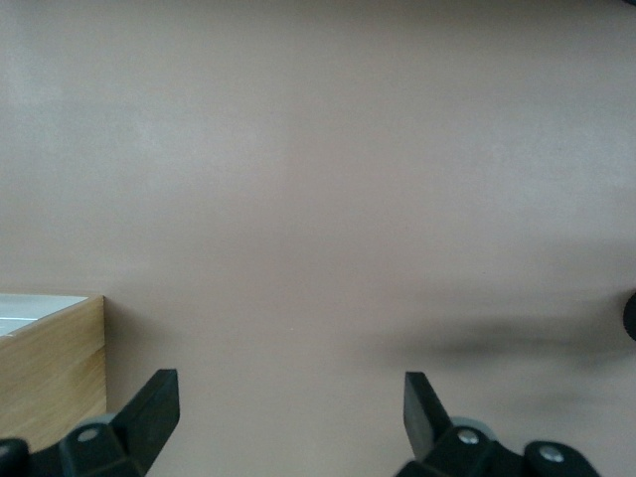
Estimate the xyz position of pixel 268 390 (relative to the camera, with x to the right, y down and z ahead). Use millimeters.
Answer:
(-76, 220, 562)

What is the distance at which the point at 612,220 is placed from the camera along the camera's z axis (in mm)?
528

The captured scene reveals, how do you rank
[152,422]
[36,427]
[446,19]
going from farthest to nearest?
[446,19] > [36,427] > [152,422]

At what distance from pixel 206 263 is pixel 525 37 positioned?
527 mm

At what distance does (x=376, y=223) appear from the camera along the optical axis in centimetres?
53.2

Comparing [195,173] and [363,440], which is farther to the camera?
[363,440]

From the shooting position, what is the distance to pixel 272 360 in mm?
557

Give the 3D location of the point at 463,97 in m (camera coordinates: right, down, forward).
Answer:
(0.191, -0.190, 0.512)

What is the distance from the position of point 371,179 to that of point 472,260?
0.182 m

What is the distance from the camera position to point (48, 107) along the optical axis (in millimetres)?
518

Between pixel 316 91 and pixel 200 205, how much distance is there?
0.221 metres

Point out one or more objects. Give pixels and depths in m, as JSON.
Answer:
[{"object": "box", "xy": [54, 363], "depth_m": 0.451}]

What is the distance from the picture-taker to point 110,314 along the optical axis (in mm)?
551

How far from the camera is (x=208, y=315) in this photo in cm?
55.0

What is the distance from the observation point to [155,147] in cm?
52.3

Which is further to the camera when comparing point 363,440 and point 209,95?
point 363,440

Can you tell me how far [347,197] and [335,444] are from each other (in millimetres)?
367

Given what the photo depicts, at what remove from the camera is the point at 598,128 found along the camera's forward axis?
515mm
